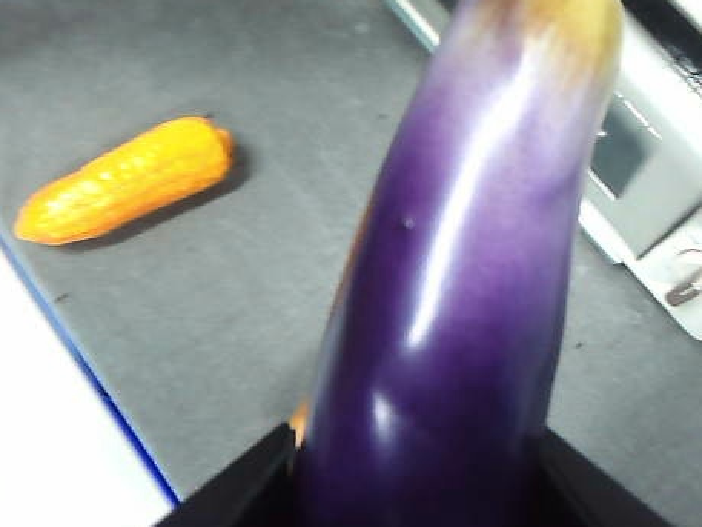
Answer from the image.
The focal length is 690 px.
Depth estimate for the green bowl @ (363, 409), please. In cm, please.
Not in view
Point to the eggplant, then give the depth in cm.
(461, 311), 9.1 cm
